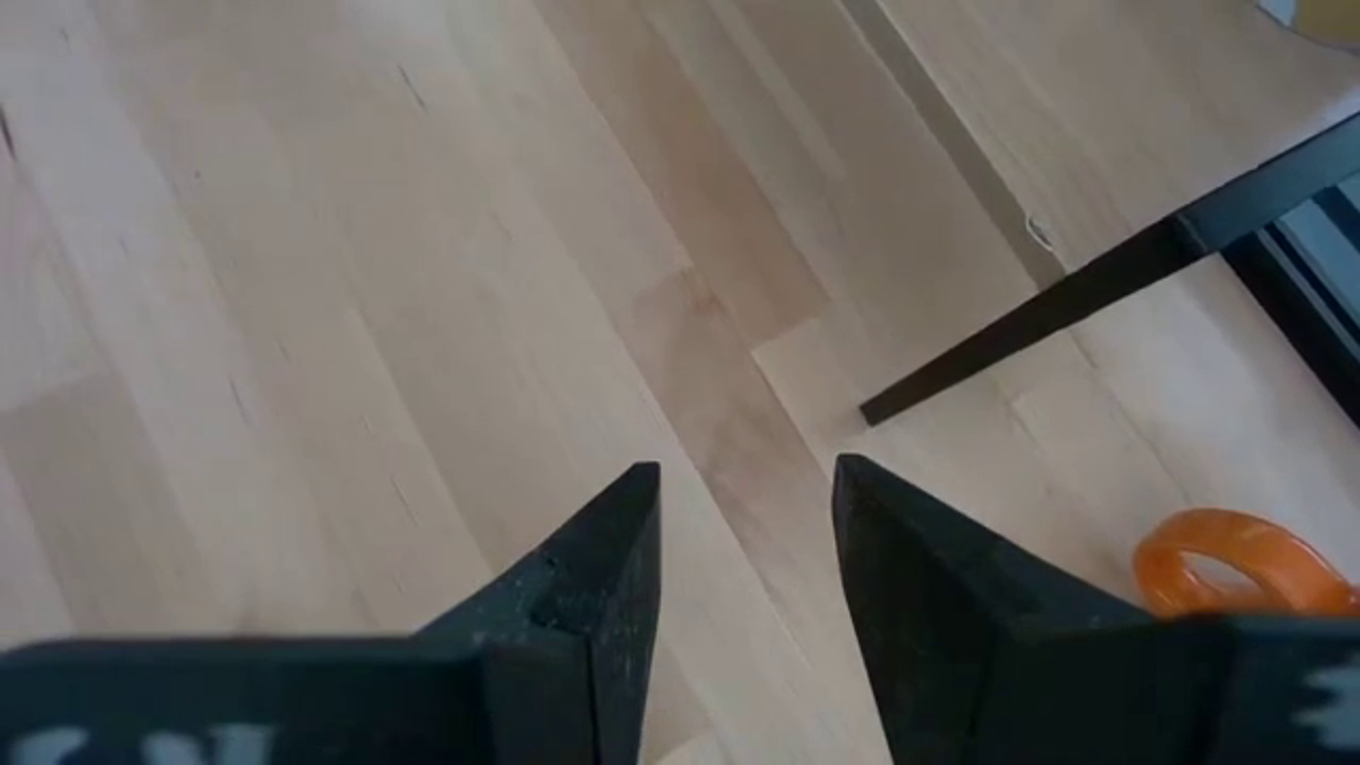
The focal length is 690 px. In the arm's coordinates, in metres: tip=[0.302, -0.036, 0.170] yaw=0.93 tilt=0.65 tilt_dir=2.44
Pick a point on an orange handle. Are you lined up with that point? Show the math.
Orange handle: at (1297, 585)
Spot straight below the gripper: (688, 554)
Offset right in the picture ≈ 0.207 m
Offset up in the picture ≈ -0.013 m
Picture right, in the arm's axes = (cos(yaw), sin(yaw)) = (cos(0.93), sin(0.93)) = (0.598, 0.802)
Picture up, in the arm's axes = (-sin(yaw), cos(yaw)) = (-0.802, 0.598)
Move = offset right · picture right + offset up · picture up = 0.207 · (0.598, 0.802) + (-0.013) · (-0.802, 0.598) = (0.134, 0.158) m
Target = tip + move = (0.302, -0.036) + (0.134, 0.158) = (0.436, 0.122) m
Length of the move = √(0.134² + 0.158²) = 0.207 m
Lined up (within 0.02 m)? 0.207 ≥ 0.02, so no
